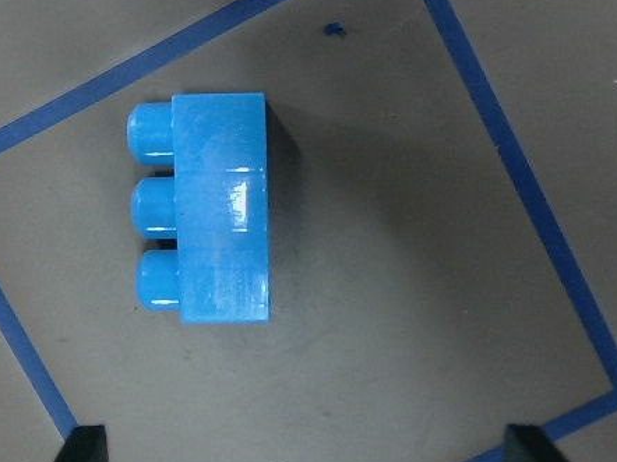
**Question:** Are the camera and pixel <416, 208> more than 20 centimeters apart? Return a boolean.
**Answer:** True

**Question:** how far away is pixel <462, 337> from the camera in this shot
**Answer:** 30.5 centimeters.

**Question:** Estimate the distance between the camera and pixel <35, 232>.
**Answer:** 28.9 centimeters.

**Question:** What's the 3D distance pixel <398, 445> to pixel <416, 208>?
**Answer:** 11.2 centimeters.

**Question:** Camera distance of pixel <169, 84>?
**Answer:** 28.3 centimeters.

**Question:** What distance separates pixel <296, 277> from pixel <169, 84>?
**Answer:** 10.4 centimeters.

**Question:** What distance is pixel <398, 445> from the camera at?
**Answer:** 31.1 centimeters.

